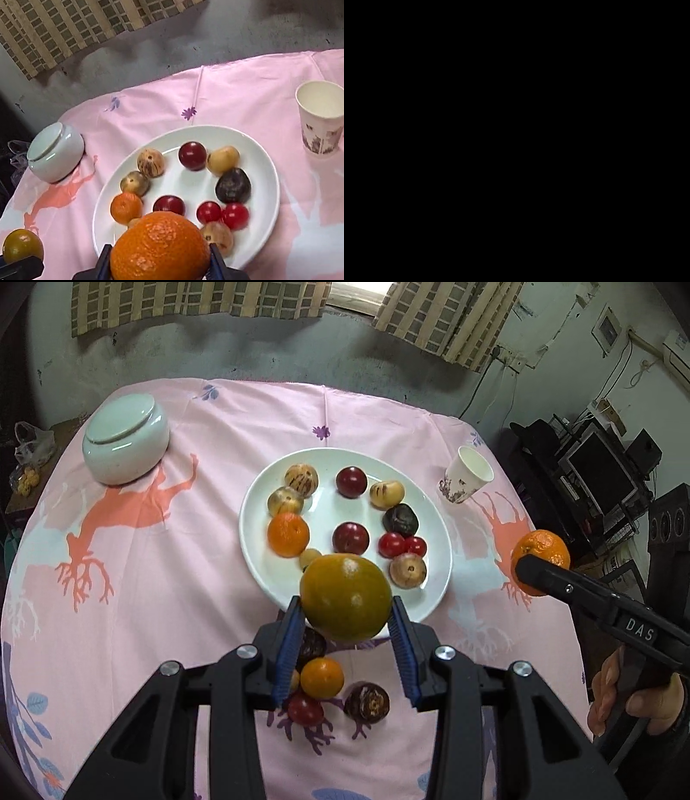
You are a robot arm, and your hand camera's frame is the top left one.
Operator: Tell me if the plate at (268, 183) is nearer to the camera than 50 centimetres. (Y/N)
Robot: Y
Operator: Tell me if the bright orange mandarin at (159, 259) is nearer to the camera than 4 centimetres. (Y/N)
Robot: N
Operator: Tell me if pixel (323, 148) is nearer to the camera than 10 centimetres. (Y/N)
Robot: N
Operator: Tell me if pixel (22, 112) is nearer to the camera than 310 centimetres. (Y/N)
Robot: Y
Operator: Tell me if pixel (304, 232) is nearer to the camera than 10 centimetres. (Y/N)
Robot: N
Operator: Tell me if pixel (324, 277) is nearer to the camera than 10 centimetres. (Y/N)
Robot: N
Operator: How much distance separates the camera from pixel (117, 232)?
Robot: 33 centimetres
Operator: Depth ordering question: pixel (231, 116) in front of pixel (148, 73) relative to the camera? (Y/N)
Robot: Y
